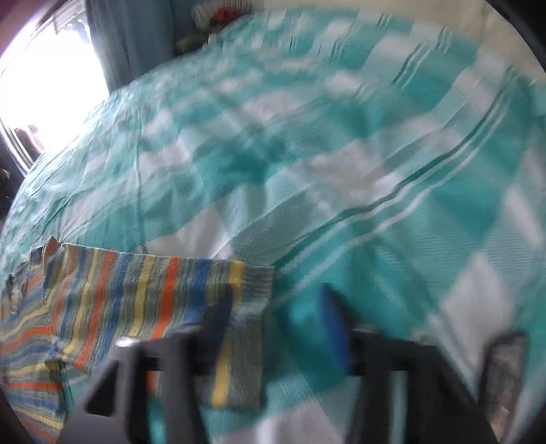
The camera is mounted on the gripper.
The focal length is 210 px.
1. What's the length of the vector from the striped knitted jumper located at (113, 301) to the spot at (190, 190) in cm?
12.4
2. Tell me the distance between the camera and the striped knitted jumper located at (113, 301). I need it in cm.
12.7
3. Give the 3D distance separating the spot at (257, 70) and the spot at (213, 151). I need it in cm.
28.5
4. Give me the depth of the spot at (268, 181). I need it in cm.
18.0
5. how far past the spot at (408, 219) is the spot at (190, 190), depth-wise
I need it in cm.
4.8
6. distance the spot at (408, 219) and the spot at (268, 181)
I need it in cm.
12.2
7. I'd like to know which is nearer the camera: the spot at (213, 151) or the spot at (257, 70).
spot at (213, 151)
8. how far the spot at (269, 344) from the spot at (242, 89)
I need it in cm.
37.5
